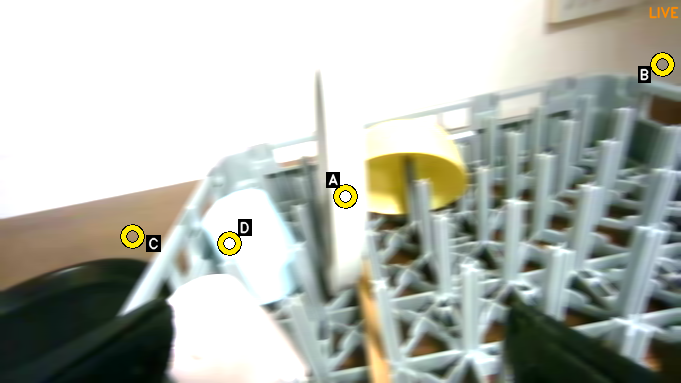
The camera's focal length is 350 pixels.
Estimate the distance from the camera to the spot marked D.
28.0 cm
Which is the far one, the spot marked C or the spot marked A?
the spot marked C
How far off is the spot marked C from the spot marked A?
44.1 cm
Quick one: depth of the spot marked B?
57.2 cm
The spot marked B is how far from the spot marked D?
73.9 cm
